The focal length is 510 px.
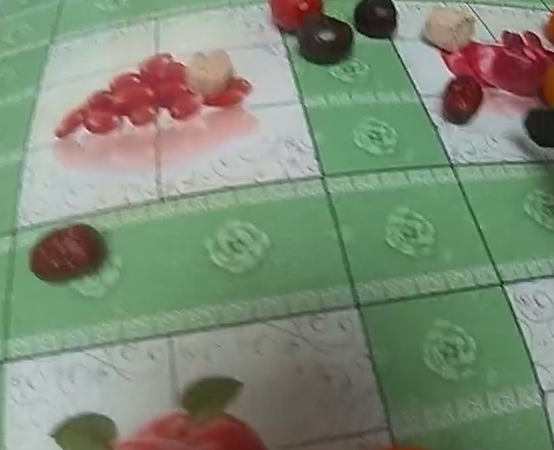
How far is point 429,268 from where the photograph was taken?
187mm

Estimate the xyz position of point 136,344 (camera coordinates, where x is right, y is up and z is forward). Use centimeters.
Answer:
(-5.0, -4.1, 17.2)

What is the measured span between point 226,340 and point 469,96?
0.157 meters

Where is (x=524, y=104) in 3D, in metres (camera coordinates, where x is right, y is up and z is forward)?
(0.128, 0.069, 0.243)

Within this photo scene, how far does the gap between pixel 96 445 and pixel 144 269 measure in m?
0.068

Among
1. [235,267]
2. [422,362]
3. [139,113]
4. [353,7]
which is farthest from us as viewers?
[353,7]

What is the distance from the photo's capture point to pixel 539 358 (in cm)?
16.5

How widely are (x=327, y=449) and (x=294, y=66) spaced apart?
7.28 inches

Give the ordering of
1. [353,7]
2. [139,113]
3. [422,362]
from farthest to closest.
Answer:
[353,7] → [139,113] → [422,362]

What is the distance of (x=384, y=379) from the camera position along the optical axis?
16.3cm

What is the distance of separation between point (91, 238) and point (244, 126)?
0.281 feet

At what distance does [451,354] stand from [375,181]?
0.079m

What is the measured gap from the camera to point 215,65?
0.235 metres

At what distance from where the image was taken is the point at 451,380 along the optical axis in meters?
0.162

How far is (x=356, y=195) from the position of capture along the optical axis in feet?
0.681

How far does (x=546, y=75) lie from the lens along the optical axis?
0.235 meters

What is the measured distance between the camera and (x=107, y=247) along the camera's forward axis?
196 millimetres

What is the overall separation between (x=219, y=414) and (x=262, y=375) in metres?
0.020

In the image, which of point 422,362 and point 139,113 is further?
point 139,113

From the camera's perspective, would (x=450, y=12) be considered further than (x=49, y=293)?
Yes

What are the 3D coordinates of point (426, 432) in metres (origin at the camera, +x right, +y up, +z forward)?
(0.049, -0.067, 0.152)

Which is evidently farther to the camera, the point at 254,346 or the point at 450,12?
the point at 450,12

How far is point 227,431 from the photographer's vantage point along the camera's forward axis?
0.506 ft
